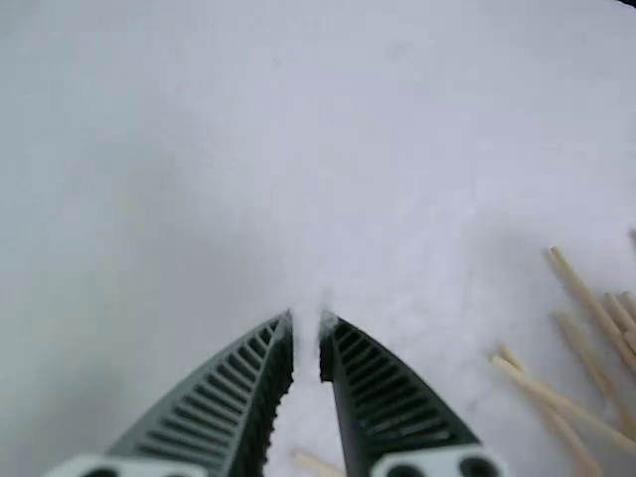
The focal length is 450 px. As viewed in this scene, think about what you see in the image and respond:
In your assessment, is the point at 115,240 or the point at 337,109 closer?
the point at 115,240

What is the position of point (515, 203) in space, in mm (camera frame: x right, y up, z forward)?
(113, 21, 258)

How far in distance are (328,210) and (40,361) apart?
0.516 feet

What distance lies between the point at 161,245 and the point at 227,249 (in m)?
0.034

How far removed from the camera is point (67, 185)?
248 millimetres

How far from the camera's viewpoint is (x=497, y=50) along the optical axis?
1.040 feet

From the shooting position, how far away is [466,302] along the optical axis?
229 millimetres

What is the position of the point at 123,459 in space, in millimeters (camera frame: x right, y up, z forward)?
(-34, -38, 78)

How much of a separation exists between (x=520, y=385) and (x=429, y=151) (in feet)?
0.455

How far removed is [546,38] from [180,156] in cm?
27.1

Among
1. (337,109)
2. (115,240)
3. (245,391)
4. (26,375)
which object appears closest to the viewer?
(245,391)

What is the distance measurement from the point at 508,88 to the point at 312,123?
0.441 ft

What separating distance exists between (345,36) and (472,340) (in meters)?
0.222

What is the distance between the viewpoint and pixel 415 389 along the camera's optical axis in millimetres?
97

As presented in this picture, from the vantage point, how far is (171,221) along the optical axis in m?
0.242

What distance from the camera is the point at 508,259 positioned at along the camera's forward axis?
241mm

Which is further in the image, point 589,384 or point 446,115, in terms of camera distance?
point 446,115

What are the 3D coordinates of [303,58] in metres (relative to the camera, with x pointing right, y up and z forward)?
(-0.010, 0.122, 0.304)

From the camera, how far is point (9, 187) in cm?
24.6

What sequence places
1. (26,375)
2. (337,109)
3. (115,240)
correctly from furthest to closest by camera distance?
(337,109) > (115,240) > (26,375)

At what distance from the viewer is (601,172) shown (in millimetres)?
271

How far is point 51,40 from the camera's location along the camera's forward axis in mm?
299
